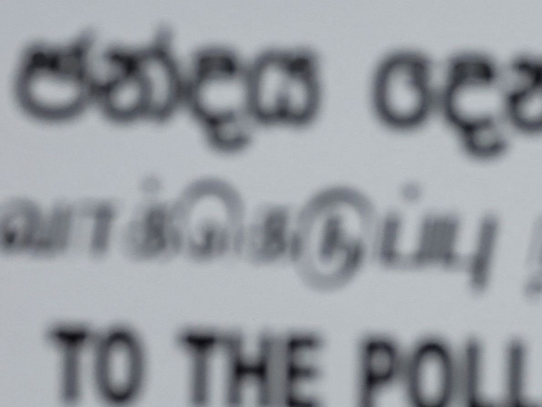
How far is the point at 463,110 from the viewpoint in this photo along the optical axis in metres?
1.44

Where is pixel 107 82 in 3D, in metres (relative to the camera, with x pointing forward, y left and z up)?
(1.49, 0.18, 0.14)

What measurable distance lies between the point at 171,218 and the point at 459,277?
332 millimetres

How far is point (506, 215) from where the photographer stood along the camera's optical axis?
144 cm

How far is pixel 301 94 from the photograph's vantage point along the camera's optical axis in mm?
1467

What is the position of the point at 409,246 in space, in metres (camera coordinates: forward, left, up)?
(1.45, -0.16, -0.05)

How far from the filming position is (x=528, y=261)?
1.43m

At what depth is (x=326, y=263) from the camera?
4.81ft

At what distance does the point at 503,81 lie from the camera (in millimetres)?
1430

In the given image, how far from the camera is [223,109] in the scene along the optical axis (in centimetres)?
148

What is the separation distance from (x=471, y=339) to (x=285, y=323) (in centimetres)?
21

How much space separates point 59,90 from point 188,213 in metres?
0.20

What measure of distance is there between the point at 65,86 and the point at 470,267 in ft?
1.65

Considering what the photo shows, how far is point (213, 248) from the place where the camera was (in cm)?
149

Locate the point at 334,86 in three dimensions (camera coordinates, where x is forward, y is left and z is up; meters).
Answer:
(1.46, -0.07, 0.13)

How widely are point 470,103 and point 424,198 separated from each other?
4.6 inches

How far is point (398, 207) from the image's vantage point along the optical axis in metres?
1.46

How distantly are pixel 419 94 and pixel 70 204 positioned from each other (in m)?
0.42
